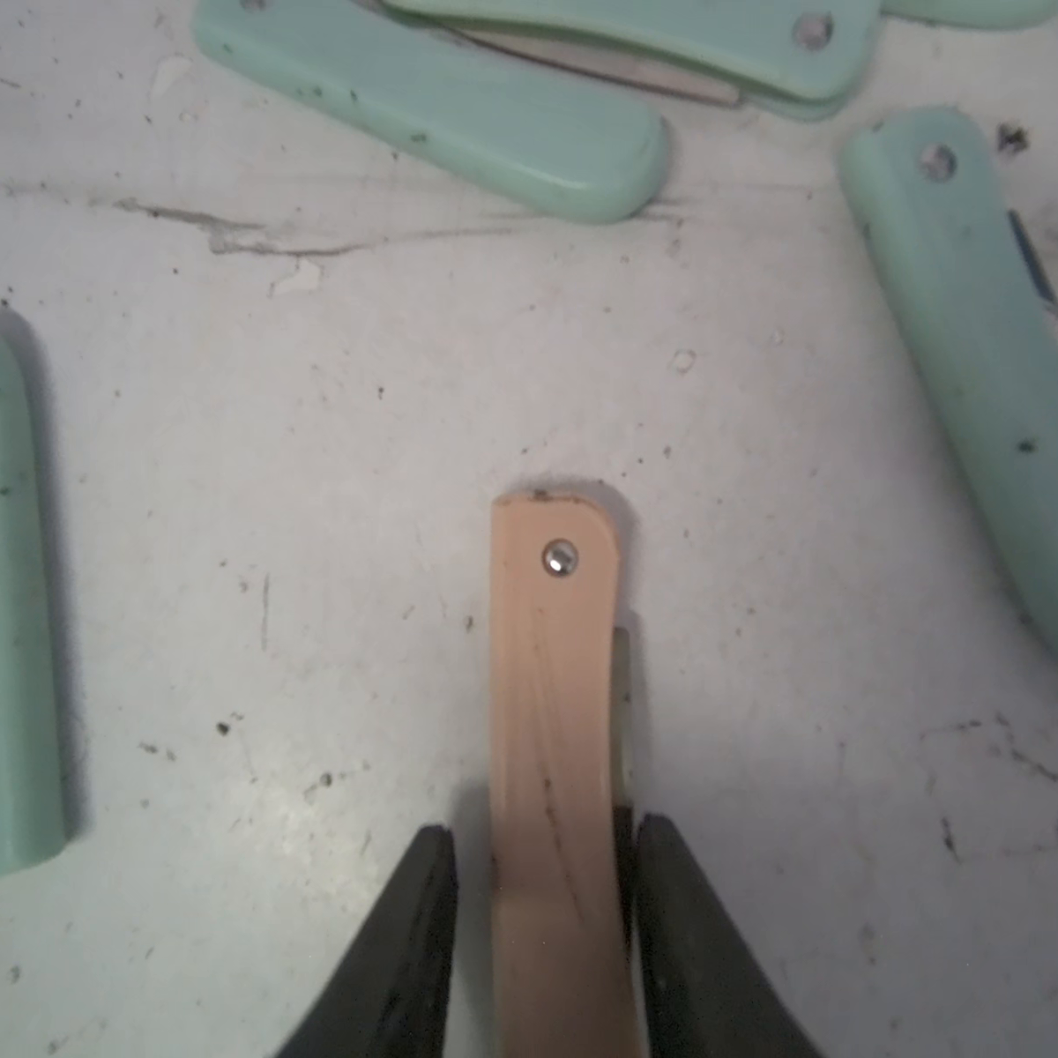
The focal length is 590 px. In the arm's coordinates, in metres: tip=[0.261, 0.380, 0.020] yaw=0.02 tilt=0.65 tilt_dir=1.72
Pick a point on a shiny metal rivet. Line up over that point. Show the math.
Shiny metal rivet: at (562, 559)
Spot straight below the gripper: (540, 858)
Gap right in the image ≈ 0.005 m
Gap up in the image ≈ 0.044 m
Image right, in the arm's axes = (cos(yaw), sin(yaw)) = (cos(0.02), sin(0.02)) = (1.000, 0.020)
Image up, in the arm's axes = (-sin(yaw), cos(yaw)) = (-0.020, 1.000)
Move = gap right · image right + gap up · image up = 0.005 · (1.000, 0.020) + 0.044 · (-0.020, 1.000) = (0.004, 0.044) m
Target = tip + move = (0.261, 0.380) + (0.004, 0.044) = (0.265, 0.424) m
Distance to move = √(0.004² + 0.044²) = 0.044 m
Lined up to begin with (within 0.02 m)? 0.044 ≥ 0.02, so no
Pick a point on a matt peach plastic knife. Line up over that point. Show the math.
Matt peach plastic knife: at (554, 714)
Spot straight below the gripper: (540, 858)
Gap right in the image ≈ 0.003 m
Gap up in the image ≈ 0.022 m
Image right, in the arm's axes = (cos(yaw), sin(yaw)) = (cos(0.02), sin(0.02)) = (1.000, 0.020)
Image up, in the arm's axes = (-sin(yaw), cos(yaw)) = (-0.020, 1.000)
Move = gap right · image right + gap up · image up = 0.003 · (1.000, 0.020) + 0.022 · (-0.020, 1.000) = (0.003, 0.022) m
Target = tip + move = (0.261, 0.380) + (0.003, 0.022) = (0.264, 0.402) m
Distance to move = √(0.003² + 0.022²) = 0.022 m
Lined up to begin with (within 0.02 m)? 0.022 ≥ 0.02, so no
